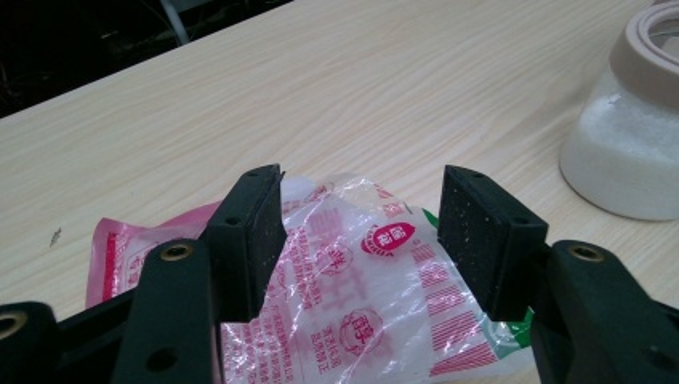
Report the depth value at the bag seen at (361, 264). I need it in millimeters.
Answer:
173 millimeters.
Give me the depth of the jar seen at (633, 152). I need it in millimeters.
Answer:
177 millimeters.
For this image, determine the depth of pixel (673, 191). I need it in millimeters.
Answer:
181 millimeters.
quick q: pixel (263, 143) under 730 millimeters from the cam?
Answer:
Yes.
Distance from camera: which is greater, pixel (205, 288) or pixel (149, 119)?
Answer:
Pixel (149, 119).
From where the camera sits, does pixel (474, 157) lie nearer than pixel (474, 212)?
Answer:
No.
